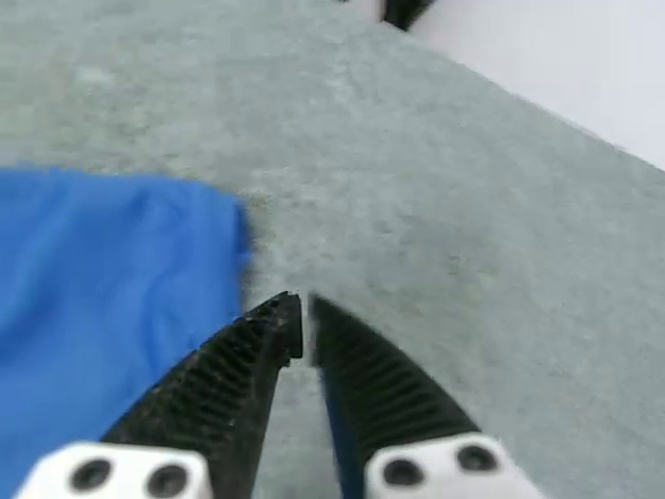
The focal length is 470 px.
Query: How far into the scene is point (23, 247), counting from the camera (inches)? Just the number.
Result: 8.5
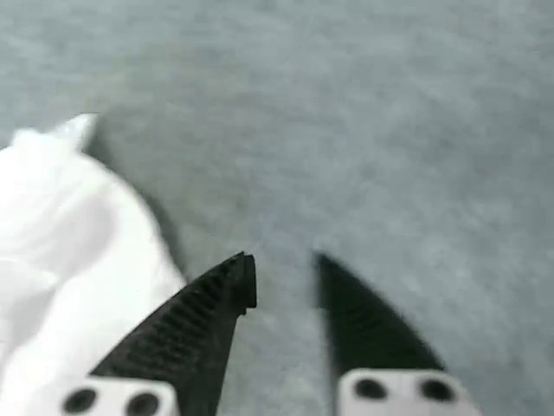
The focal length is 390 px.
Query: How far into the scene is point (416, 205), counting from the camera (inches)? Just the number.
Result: 8.5
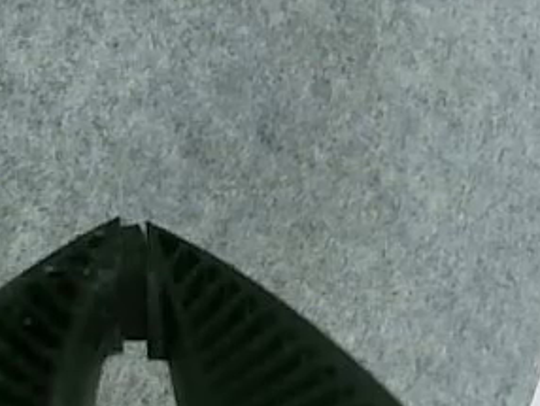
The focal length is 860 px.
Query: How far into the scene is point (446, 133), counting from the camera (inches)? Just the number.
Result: 14.2
